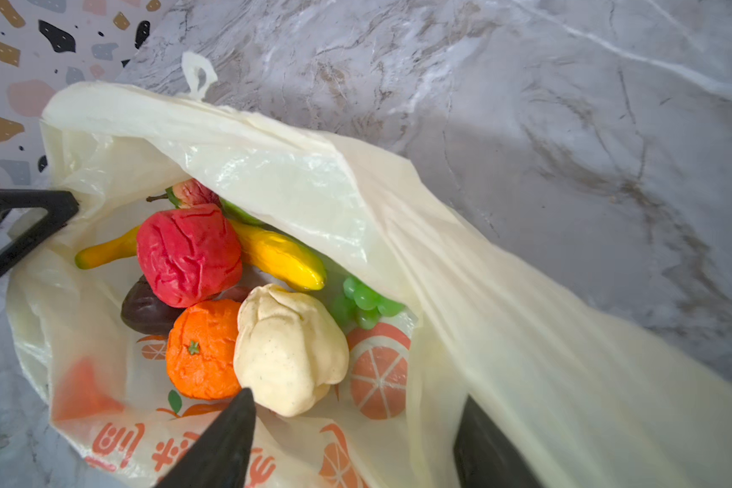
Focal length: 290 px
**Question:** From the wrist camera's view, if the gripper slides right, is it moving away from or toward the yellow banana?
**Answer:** away from

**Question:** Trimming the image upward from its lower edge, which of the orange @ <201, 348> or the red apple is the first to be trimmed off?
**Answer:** the orange

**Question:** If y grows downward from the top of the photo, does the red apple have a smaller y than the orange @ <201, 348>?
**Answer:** yes

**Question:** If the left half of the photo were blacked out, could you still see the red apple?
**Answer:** no

